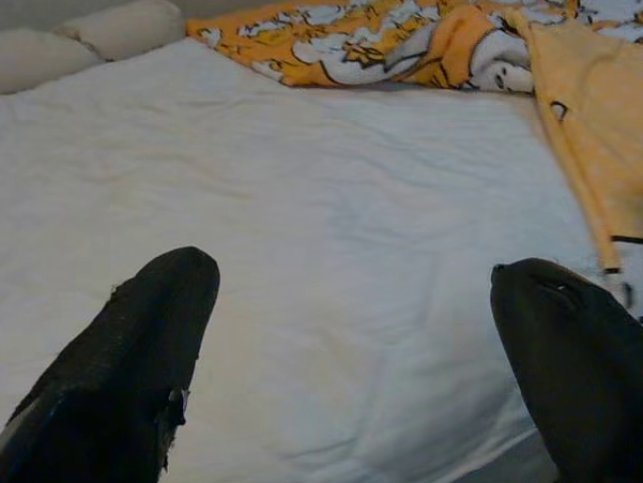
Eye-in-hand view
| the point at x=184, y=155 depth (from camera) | 653mm |
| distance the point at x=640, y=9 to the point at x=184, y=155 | 854mm |
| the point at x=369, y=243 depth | 445mm |
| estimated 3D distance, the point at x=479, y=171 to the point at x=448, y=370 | 251mm |
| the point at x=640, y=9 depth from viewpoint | 802mm |
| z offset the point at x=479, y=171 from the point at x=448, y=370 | 152mm |
